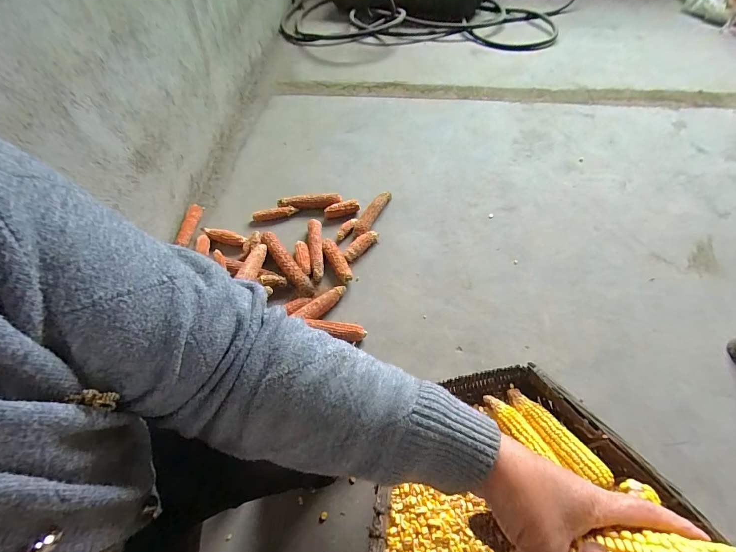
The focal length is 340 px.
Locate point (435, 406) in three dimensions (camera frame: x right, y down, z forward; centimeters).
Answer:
(4.7, 9.0, 23.2)

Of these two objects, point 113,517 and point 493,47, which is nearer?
point 113,517

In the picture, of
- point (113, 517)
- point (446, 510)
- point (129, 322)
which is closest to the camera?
point (129, 322)

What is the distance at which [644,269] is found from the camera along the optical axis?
83.3cm

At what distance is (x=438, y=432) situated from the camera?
225 mm

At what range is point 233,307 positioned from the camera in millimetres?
231

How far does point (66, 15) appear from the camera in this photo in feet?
1.980

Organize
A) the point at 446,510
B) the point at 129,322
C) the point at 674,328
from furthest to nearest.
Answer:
the point at 674,328 → the point at 446,510 → the point at 129,322

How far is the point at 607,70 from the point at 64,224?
1.761 meters

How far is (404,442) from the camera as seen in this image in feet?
0.730

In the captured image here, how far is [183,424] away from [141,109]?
0.848 metres

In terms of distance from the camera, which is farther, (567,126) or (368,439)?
(567,126)

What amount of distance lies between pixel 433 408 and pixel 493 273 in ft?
2.236

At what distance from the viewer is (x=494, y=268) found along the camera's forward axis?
0.860 metres

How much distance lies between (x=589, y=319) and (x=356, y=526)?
0.649 metres

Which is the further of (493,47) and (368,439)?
(493,47)

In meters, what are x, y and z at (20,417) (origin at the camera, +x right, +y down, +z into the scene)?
(-0.141, 0.057, 0.138)

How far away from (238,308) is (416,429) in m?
0.145

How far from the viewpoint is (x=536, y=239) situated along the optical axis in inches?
35.54

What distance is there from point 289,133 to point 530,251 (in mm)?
859

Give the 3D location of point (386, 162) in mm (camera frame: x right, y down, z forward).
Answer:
(59, -357, 1074)

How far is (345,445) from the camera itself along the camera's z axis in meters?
0.226

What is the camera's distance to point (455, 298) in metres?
0.815
